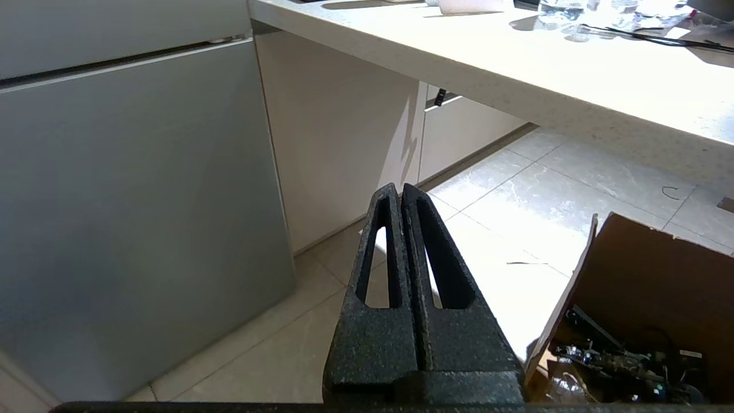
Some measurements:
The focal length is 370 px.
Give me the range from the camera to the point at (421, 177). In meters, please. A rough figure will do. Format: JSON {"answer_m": 1.72}
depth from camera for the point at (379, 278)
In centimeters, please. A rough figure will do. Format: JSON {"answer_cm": 124}
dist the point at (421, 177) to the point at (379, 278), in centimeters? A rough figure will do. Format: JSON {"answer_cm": 64}
